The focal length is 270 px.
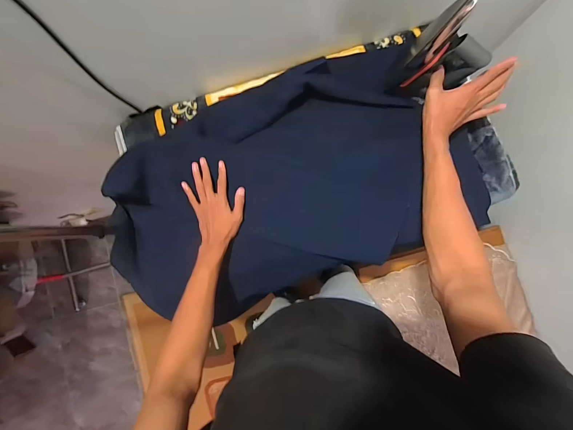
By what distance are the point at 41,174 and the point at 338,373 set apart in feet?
4.223

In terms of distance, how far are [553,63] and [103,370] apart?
2346mm

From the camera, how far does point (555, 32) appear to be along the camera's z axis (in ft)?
2.038

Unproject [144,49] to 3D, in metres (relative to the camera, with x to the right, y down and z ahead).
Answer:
(-0.272, -0.318, 0.524)

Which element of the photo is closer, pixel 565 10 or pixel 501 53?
pixel 565 10

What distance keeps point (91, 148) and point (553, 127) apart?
157.7 cm

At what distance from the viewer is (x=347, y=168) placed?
0.637 m

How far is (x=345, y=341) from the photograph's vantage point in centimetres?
39.6

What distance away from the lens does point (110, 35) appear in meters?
0.462

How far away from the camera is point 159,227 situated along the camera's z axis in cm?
60.2

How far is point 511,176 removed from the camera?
21.50 inches

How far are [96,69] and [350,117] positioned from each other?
1.634ft

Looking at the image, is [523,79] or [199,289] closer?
[199,289]

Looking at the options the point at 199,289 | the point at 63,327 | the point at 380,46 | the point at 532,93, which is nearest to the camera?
the point at 199,289

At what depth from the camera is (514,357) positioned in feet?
0.828

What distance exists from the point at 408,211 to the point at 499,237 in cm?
58.5

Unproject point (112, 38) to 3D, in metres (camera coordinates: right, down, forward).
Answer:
(-0.299, -0.302, 0.469)

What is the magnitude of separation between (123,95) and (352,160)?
0.507 m

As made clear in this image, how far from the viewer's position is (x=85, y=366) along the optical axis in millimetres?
1612

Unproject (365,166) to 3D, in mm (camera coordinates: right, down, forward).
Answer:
(187, -113, 643)

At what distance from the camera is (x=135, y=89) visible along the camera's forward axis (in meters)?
0.563

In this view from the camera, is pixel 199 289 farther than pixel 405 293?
No

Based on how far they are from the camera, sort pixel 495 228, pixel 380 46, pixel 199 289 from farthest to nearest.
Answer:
pixel 495 228
pixel 380 46
pixel 199 289
